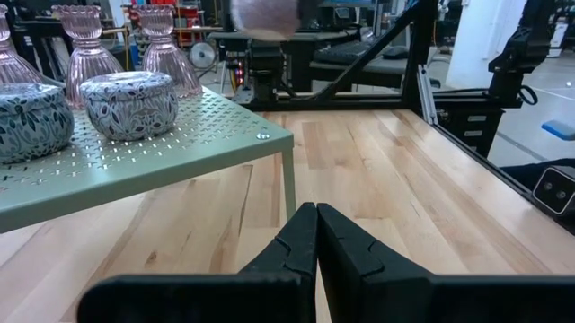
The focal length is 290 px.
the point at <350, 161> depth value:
47.0cm
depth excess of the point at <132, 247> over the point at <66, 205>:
14.7cm
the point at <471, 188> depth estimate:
39.2cm
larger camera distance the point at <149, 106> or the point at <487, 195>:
the point at <487, 195>
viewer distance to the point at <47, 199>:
14.1cm
